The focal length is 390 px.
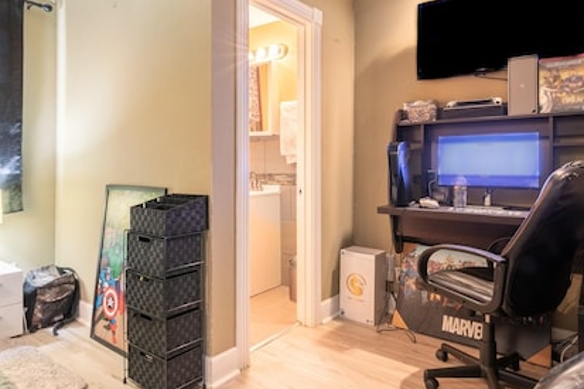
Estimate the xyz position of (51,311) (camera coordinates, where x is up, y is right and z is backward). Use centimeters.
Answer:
(-83, -172, -279)

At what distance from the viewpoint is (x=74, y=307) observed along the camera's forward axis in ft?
9.57

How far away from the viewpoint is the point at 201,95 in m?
2.05

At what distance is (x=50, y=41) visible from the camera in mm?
3015

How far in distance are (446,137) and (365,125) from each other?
0.67 meters

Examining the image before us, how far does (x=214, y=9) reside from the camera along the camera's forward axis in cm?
199

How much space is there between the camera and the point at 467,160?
8.88 ft

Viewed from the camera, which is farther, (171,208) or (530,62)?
(530,62)

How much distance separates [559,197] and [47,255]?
3.44 meters

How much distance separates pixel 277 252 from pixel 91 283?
1.64 meters

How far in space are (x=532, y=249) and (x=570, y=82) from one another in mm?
1255

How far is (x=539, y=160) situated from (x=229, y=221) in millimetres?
1942

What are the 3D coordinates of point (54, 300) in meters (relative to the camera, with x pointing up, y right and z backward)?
(-0.75, -1.71, -2.79)

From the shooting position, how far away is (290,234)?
3827mm

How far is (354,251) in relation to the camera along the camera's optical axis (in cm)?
305

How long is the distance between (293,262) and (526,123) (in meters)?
2.01

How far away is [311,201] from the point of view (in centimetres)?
282

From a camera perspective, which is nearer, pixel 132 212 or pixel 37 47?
pixel 132 212

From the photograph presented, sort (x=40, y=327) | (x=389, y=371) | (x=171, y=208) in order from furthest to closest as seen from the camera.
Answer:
(x=40, y=327)
(x=389, y=371)
(x=171, y=208)

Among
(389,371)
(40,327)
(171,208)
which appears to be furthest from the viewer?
(40,327)

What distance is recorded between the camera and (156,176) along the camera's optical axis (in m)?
2.34

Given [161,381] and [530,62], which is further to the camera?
[530,62]

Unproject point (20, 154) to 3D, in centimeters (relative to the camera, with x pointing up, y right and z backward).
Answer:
(31, -209, -290)
